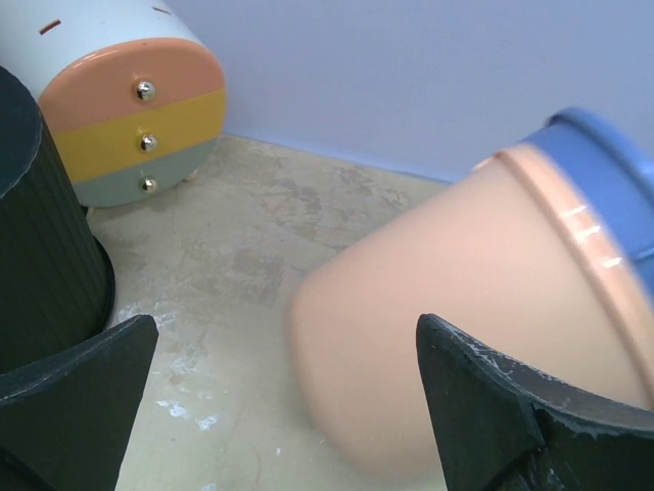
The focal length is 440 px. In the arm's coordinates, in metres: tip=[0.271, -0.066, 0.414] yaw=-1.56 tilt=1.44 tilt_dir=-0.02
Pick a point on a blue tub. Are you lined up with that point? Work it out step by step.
Blue tub: at (636, 198)
Where the gripper would land if lowered straight down: (200, 472)
Offset right in the picture ≈ 0.205 m
Offset up in the picture ≈ 0.104 m
Picture right, in the arm's axes = (cos(yaw), sin(yaw)) = (cos(-1.56), sin(-1.56)) = (0.011, -1.000)
Picture up, in the arm's axes = (-sin(yaw), cos(yaw)) = (1.000, 0.011)
Move = offset right * picture right + offset up * picture up = 0.205 * (0.011, -1.000) + 0.104 * (1.000, 0.011) = (0.106, -0.204) m
Target = tip + move = (0.271, -0.066) + (0.106, -0.204) = (0.377, -0.270) m
Length of the move = sqrt(0.106^2 + (-0.204)^2) = 0.230 m
Lined up (within 0.02 m)? 0.230 >= 0.02, so no
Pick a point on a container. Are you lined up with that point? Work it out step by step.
Container: at (114, 67)
Where the gripper would land if lowered straight down: (200, 472)
Offset right in the picture ≈ -0.142 m
Offset up in the picture ≈ 0.314 m
Picture right, in the arm's axes = (cos(yaw), sin(yaw)) = (cos(-1.56), sin(-1.56)) = (0.011, -1.000)
Picture up, in the arm's axes = (-sin(yaw), cos(yaw)) = (1.000, 0.011)
Move = offset right * picture right + offset up * picture up = -0.142 * (0.011, -1.000) + 0.314 * (1.000, 0.011) = (0.312, 0.145) m
Target = tip + move = (0.271, -0.066) + (0.312, 0.145) = (0.583, 0.079) m
Length of the move = sqrt(0.312^2 + 0.145^2) = 0.344 m
Lined up (within 0.02 m)? 0.344 >= 0.02, so no
